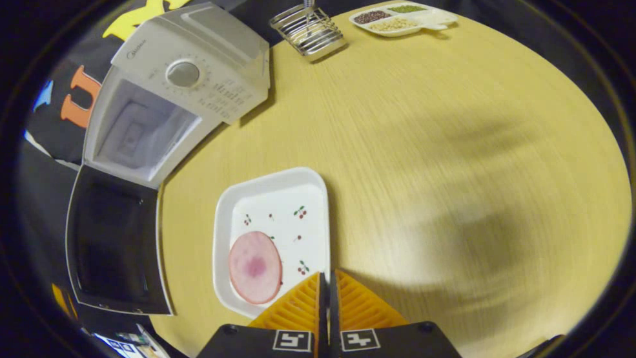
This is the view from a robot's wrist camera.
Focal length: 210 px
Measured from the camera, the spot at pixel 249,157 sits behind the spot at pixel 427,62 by 8.2cm.
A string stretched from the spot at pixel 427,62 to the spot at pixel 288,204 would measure 23.2cm.
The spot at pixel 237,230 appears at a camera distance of 21.2cm.
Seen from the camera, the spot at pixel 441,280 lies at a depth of 10.8cm.
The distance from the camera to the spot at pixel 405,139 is 16.0cm.
